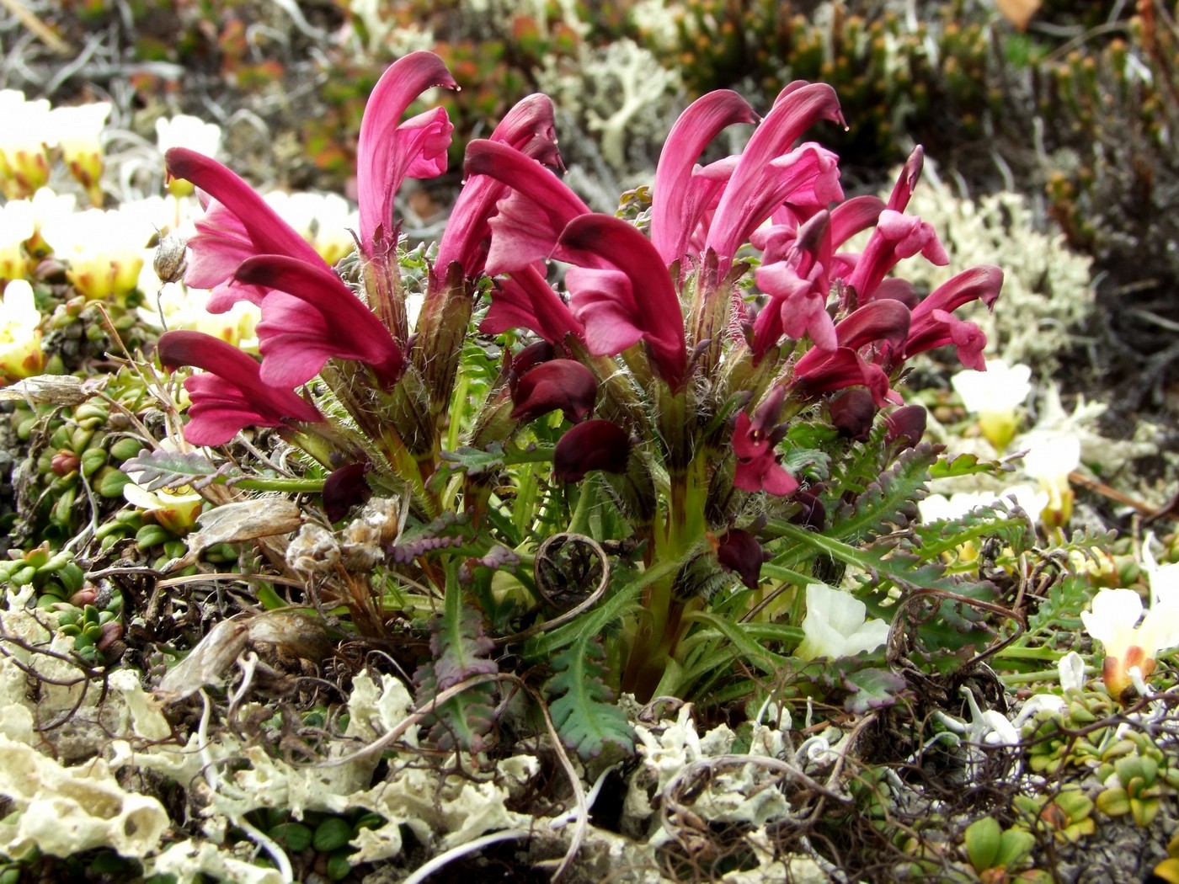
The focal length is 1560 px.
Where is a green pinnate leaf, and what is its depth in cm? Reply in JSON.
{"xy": [586, 701], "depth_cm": 15.8}
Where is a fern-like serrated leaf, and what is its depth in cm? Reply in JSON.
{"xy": [454, 669], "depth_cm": 15.7}
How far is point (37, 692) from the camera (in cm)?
17.4
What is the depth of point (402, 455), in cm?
17.0
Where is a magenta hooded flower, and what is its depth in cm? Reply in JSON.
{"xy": [398, 141], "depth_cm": 17.3}
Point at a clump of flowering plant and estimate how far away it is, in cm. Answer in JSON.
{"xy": [589, 382], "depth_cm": 16.1}
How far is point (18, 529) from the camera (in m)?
0.215
